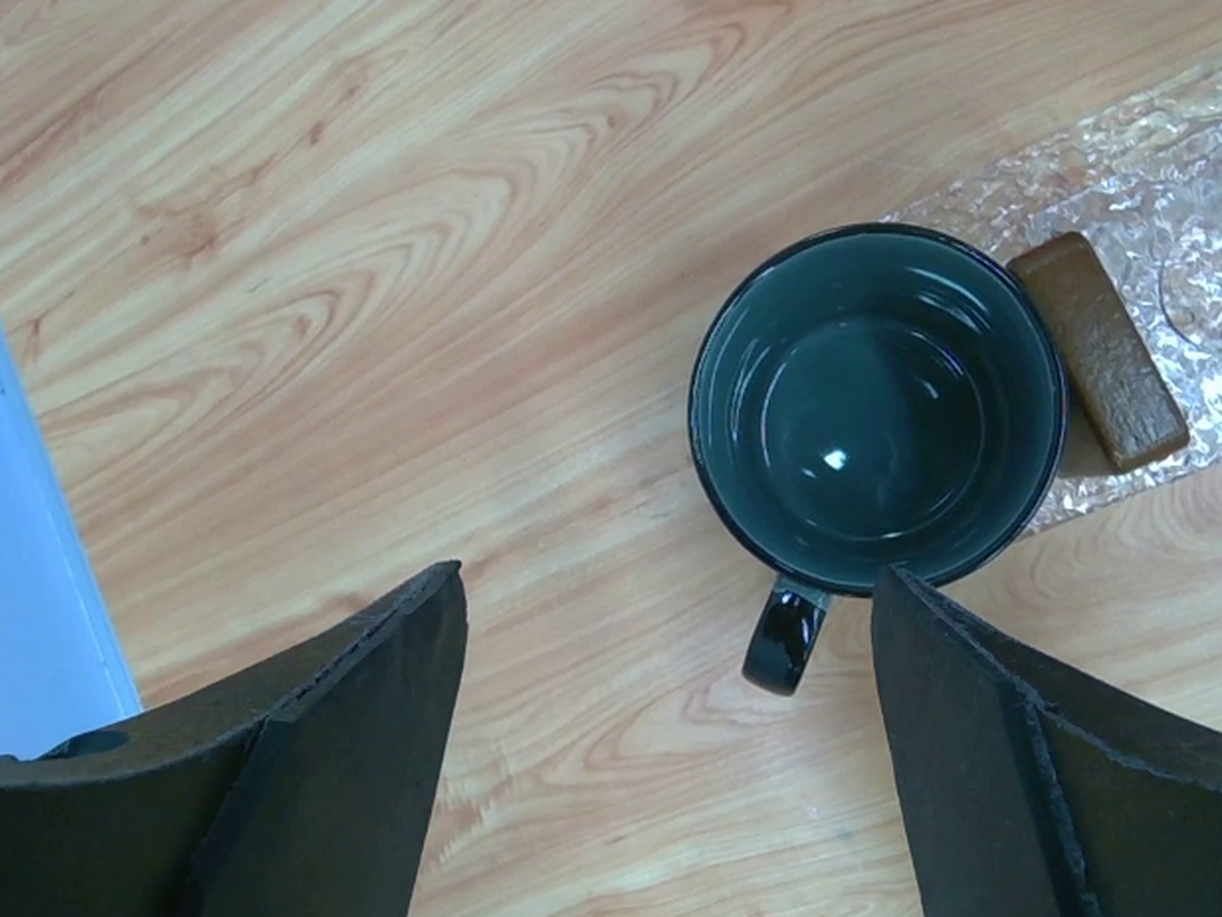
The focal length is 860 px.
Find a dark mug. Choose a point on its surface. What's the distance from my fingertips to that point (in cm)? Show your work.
Where the fingertips would meet: pixel (667, 584), depth ≈ 14.9 cm
Dark mug: pixel (872, 408), depth ≈ 28.7 cm
Forward = object depth − fingertip depth = 28.7 − 14.9 = 13.8 cm
Right of the fingertips ≈ 6.7 cm
Down from the fingertips ≈ -4.2 cm
Straight-line distance = √(forward² + right² + down²) = √(13.8² + 6.7² + (-4.2)²) = 15.9 cm
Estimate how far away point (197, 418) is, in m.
0.357
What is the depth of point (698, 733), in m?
0.310
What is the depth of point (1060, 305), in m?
0.206
